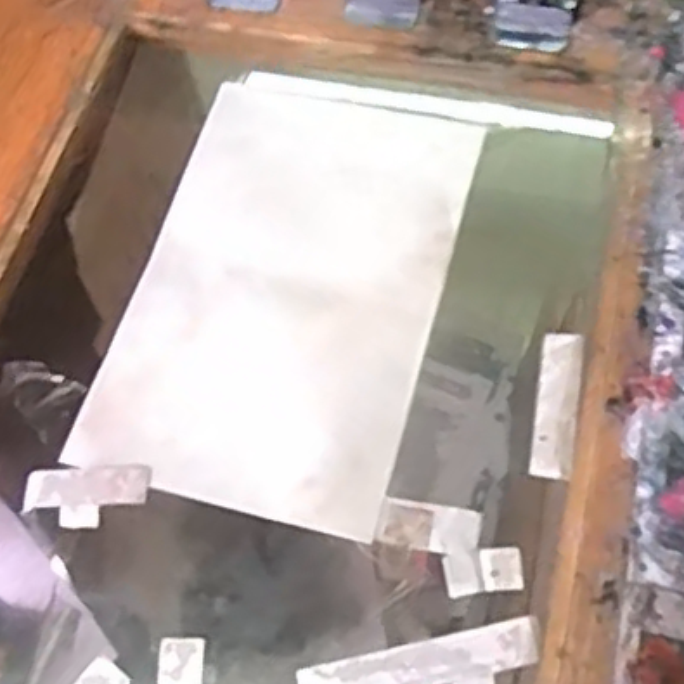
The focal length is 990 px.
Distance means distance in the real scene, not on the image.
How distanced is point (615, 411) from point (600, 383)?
0.067 ft

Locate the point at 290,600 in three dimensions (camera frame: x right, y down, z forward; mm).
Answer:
(-30, 151, 590)

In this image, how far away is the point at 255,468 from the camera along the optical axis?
2.058 ft

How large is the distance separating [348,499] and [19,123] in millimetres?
390

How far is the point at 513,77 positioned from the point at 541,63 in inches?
1.00

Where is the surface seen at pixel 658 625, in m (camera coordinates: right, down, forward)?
(0.177, 0.159, 0.563)

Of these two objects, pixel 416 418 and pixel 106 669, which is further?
pixel 416 418

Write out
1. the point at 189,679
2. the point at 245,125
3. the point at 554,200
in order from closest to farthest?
the point at 189,679 → the point at 245,125 → the point at 554,200

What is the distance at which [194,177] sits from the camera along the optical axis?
0.719 m

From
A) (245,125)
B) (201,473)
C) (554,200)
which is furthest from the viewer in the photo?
(554,200)

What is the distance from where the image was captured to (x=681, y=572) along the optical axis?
574 mm

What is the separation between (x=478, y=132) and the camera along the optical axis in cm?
70.9

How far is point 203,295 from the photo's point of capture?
0.669m

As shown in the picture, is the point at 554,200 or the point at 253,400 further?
the point at 554,200

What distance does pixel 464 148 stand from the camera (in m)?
0.703

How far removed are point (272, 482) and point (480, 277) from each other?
0.645m

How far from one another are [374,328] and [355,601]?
0.176 metres

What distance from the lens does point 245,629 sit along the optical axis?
586mm

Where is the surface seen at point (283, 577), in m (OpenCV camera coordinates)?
(-0.035, 0.139, 0.595)

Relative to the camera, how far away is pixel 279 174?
0.704 m

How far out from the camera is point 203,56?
791 mm

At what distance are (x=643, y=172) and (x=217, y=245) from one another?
300mm

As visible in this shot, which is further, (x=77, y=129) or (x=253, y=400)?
(x=77, y=129)
